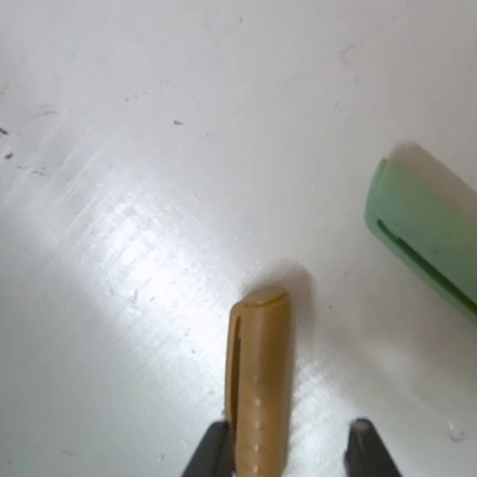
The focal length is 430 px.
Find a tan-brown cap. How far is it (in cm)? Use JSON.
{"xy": [257, 399], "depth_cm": 11.2}
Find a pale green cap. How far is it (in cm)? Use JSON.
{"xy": [472, 266], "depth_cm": 9.9}
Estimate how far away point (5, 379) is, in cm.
13.7
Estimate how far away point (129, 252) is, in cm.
12.2
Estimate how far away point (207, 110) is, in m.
0.11
